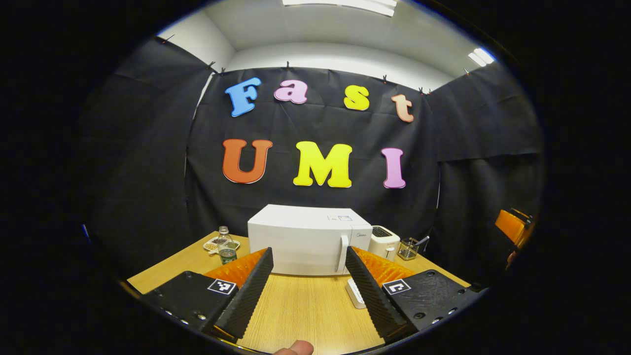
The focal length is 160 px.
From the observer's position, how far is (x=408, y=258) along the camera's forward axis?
1.727ft

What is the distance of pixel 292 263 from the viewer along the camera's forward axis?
44.7 centimetres

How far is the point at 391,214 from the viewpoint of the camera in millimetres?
871

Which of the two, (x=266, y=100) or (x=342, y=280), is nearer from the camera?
(x=342, y=280)

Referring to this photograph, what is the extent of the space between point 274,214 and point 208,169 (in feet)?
1.92

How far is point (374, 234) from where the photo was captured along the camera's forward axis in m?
0.56

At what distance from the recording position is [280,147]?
0.89 metres

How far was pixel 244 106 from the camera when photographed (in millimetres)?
851

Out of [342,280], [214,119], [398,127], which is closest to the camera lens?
[342,280]

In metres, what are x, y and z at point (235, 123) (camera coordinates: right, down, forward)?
(-0.490, -0.400, 0.841)

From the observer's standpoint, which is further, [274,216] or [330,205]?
[330,205]

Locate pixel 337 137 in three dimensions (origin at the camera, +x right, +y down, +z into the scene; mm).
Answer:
(148, -293, 928)

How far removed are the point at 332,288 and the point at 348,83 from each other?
4.384 ft

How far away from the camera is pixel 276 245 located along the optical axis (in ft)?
1.44

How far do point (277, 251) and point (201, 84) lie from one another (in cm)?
122.2

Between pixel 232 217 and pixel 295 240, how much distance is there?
573 millimetres

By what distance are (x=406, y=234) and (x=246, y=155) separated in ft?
3.80

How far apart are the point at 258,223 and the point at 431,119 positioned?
1.37m

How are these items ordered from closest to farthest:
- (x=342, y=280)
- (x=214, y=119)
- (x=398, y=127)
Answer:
(x=342, y=280), (x=214, y=119), (x=398, y=127)

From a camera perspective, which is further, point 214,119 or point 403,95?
point 403,95

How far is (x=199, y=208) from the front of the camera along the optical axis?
77.9 centimetres

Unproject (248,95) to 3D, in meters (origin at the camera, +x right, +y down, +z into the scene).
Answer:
(-0.435, -0.638, 0.850)

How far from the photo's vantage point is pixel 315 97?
91.6 cm
